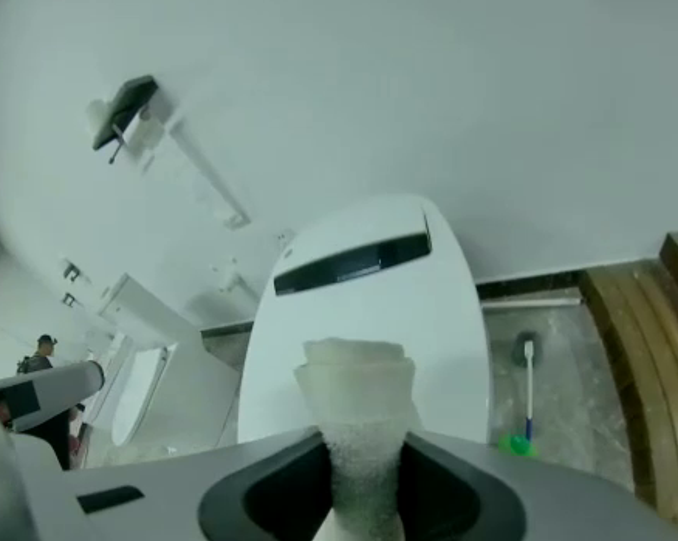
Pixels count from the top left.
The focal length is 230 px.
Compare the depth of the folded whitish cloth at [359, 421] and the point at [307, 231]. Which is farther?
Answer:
point at [307, 231]
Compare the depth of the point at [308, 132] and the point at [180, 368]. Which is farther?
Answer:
point at [180, 368]
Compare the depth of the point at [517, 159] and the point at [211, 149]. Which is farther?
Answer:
point at [211, 149]
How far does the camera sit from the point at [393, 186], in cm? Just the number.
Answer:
57.8
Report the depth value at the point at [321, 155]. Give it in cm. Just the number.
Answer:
56.7
